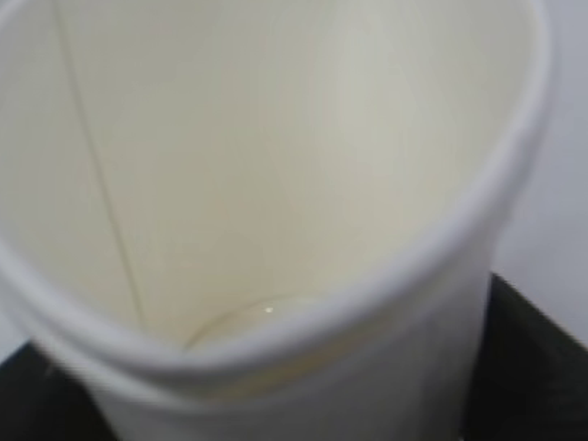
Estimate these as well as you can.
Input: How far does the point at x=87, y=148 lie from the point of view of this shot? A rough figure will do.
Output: Roughly 101 millimetres
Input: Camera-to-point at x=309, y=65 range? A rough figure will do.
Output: Roughly 115 millimetres
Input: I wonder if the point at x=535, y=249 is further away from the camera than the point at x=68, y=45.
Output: Yes
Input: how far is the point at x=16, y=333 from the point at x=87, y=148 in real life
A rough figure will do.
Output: Roughly 147 millimetres
